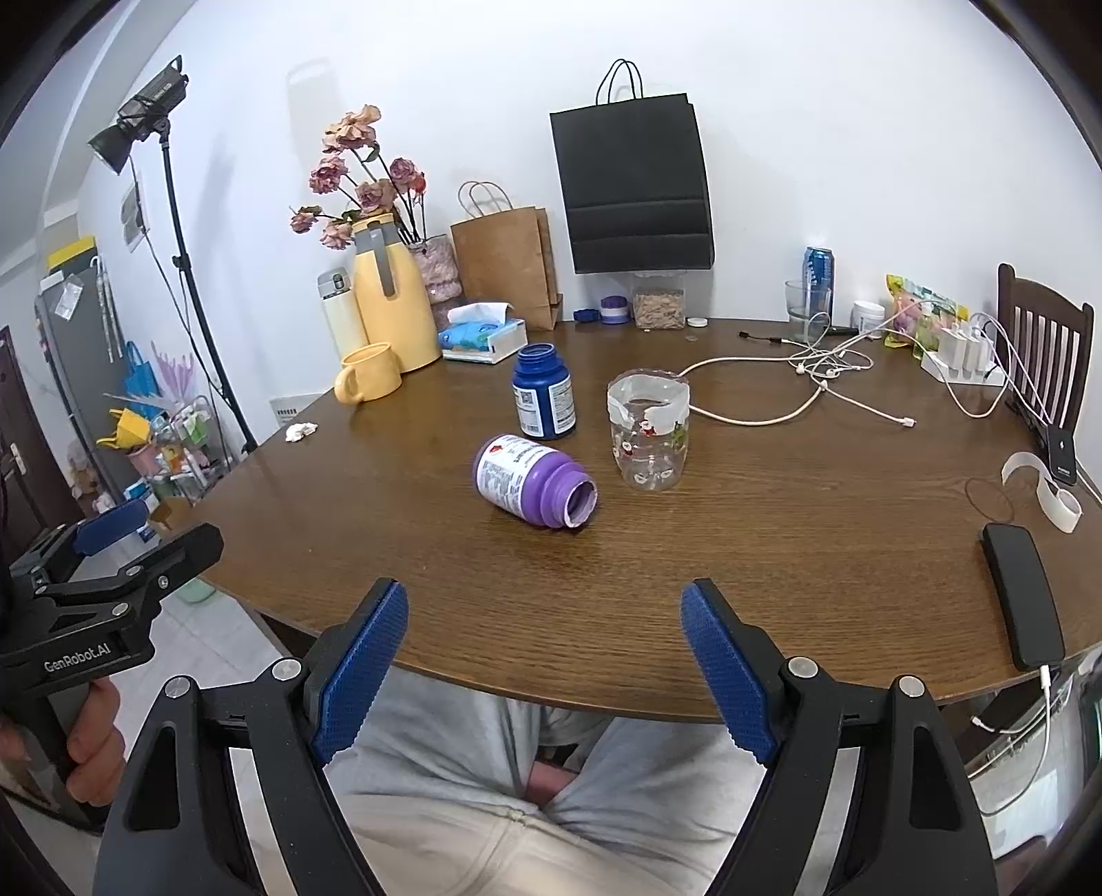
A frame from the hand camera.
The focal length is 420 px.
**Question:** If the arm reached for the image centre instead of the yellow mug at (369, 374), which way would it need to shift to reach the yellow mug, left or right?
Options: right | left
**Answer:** left

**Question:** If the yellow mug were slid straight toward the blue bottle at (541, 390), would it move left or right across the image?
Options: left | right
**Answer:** right

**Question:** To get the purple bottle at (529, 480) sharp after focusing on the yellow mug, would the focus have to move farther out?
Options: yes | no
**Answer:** no

